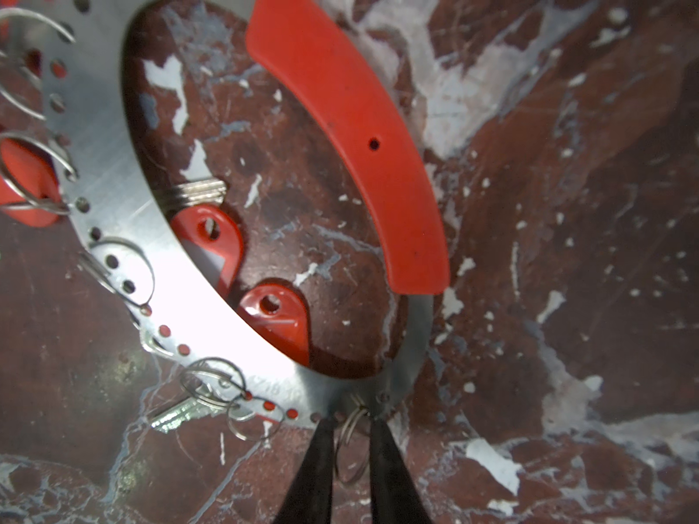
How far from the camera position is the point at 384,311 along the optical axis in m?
0.09

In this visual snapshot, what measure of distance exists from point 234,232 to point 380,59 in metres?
0.06

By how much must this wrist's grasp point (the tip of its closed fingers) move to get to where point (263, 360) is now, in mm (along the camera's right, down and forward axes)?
(-26, -22, 0)

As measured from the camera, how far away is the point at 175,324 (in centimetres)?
9.1

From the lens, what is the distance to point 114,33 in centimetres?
7.3

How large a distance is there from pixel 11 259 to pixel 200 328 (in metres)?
0.07

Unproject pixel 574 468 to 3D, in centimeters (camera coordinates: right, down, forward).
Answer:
(7.8, 6.7, 10.1)

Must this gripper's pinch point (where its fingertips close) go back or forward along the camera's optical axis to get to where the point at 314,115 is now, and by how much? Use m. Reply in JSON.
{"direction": "back", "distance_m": 0.021}

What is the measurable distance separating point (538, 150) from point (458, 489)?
111mm

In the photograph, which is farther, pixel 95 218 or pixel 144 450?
pixel 144 450

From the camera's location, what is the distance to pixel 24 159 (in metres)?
0.09

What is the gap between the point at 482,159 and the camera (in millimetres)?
77

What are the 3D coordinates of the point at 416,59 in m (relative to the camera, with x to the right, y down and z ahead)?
(0.016, -0.046, 0.072)

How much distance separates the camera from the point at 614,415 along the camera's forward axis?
94 millimetres

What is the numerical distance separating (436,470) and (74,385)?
143 mm

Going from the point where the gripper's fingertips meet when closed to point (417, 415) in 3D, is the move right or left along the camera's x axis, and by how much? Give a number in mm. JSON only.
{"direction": "right", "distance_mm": 25}

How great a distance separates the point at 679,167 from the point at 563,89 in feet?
0.11

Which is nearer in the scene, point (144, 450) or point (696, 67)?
point (696, 67)

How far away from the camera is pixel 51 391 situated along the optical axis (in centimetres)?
11.7

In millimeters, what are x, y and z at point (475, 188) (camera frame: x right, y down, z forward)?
(34, -18, 79)

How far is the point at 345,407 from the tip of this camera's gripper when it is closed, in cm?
0.7

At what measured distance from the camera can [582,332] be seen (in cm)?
8.7

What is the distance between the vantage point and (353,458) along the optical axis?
0.362ft
